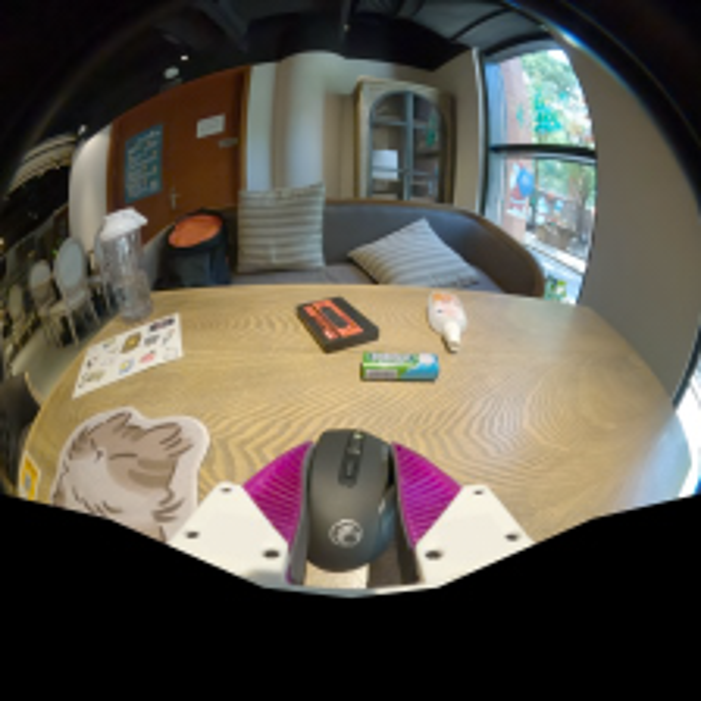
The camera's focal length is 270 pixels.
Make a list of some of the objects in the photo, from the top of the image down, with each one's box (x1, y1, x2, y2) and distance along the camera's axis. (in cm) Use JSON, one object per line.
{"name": "wooden display cabinet", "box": [354, 78, 454, 203], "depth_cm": 170.5}
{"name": "striped pillow", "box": [238, 185, 325, 272], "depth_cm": 116.7}
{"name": "gray sofa", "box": [144, 200, 545, 297], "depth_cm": 112.3}
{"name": "striped pillow", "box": [347, 219, 479, 288], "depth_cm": 113.8}
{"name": "white plastic bottle", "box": [429, 291, 466, 350], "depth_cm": 40.7}
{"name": "black cassette tape", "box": [297, 297, 379, 354], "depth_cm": 38.0}
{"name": "green battery pack", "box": [360, 350, 438, 382], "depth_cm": 30.3}

